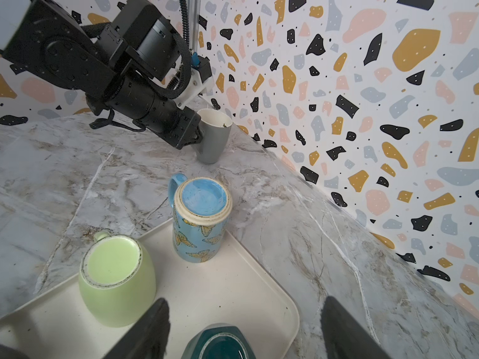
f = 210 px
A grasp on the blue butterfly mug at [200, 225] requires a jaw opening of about 7.7 cm.
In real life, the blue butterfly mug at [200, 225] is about 13.2 cm long.
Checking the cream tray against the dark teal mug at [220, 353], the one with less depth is the dark teal mug.
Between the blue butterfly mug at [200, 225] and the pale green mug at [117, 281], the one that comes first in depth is the pale green mug.
